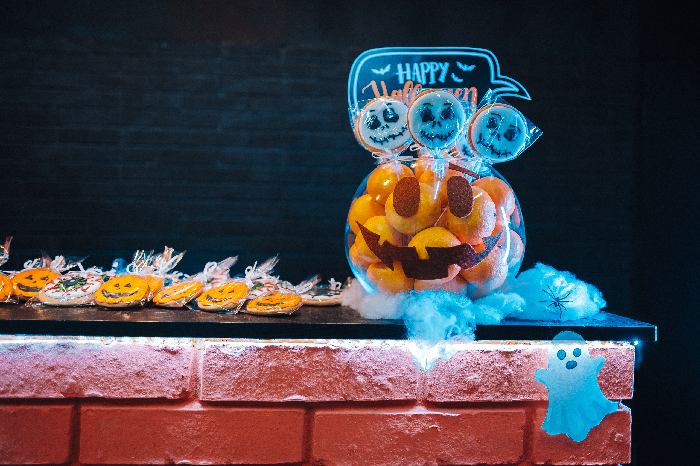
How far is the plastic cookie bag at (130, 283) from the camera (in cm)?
67.5
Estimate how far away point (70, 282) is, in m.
0.66
